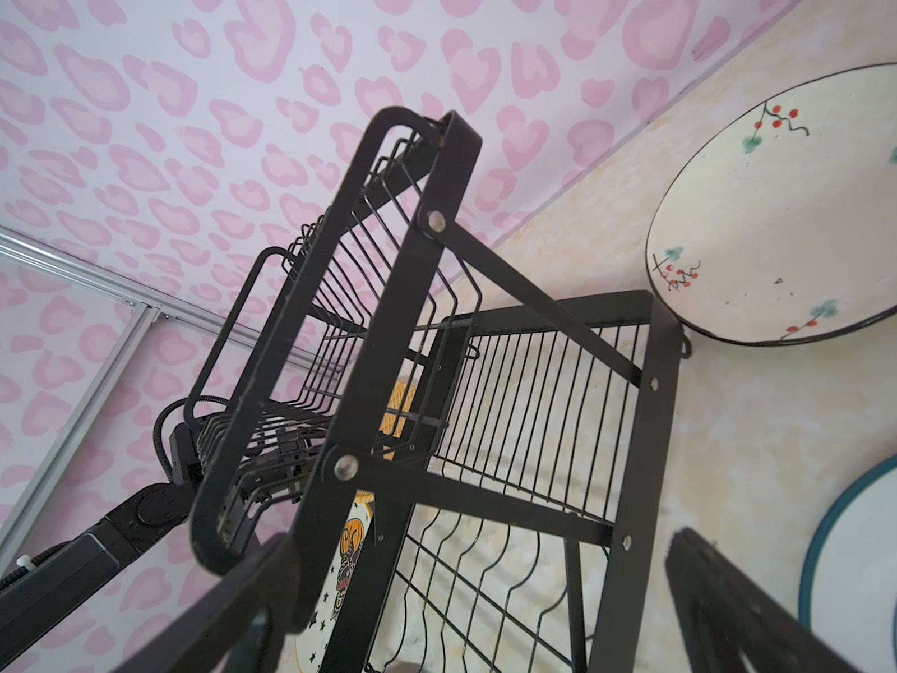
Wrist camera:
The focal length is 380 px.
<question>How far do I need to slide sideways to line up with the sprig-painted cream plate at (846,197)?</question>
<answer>right 25.1 cm</answer>
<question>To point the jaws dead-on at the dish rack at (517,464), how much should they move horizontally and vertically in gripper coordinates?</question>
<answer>right 4.3 cm / down 19.3 cm</answer>
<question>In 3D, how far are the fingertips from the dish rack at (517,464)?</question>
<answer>30.1 cm</answer>
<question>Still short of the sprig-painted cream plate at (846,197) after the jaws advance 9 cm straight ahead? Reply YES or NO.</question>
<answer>YES</answer>
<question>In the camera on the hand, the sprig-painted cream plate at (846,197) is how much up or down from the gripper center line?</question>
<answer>up 5.3 cm</answer>
